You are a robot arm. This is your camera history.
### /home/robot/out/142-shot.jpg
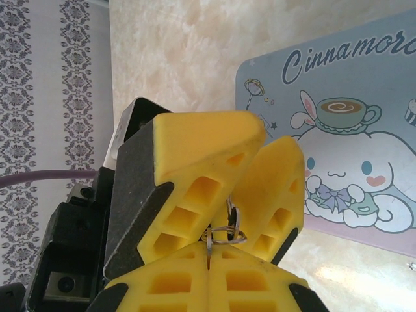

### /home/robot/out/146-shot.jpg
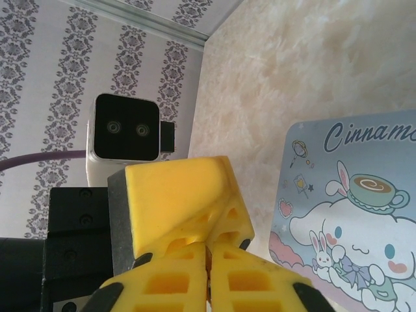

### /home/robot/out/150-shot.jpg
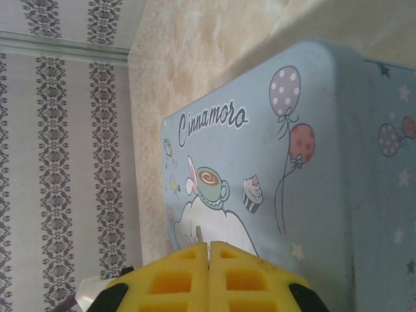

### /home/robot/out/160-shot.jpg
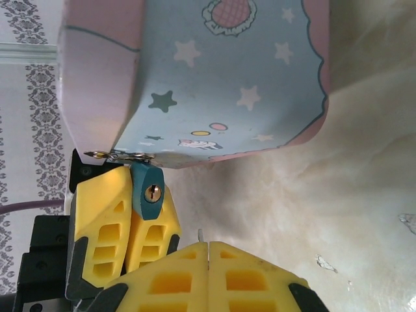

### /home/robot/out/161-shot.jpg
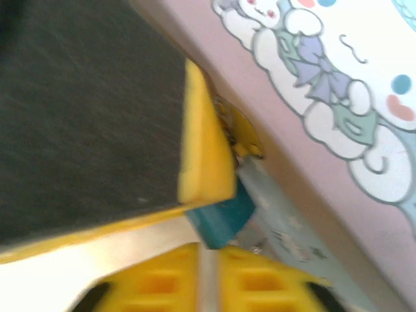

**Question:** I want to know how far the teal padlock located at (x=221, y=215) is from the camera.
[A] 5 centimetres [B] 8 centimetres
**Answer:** B

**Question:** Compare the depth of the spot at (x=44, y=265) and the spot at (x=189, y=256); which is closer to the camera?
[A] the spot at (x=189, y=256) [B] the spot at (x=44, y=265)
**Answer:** A

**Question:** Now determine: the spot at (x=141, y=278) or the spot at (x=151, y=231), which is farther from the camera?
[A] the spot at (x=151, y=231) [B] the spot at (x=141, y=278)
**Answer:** A

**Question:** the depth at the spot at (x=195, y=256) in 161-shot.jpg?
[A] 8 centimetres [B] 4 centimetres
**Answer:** A

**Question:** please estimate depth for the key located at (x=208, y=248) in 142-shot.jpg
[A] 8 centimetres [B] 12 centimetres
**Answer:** A

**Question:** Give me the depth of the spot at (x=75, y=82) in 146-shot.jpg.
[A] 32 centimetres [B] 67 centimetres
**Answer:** B

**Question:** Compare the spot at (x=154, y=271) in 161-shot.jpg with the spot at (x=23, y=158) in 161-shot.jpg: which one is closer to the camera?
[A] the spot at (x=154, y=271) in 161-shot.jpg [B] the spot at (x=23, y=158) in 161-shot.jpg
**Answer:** B

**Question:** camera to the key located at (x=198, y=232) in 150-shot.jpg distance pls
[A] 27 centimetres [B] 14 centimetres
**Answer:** B

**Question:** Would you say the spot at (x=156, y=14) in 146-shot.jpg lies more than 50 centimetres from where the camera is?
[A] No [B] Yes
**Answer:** B

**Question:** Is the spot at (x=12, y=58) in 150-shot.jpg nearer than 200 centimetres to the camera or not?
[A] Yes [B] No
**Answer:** A

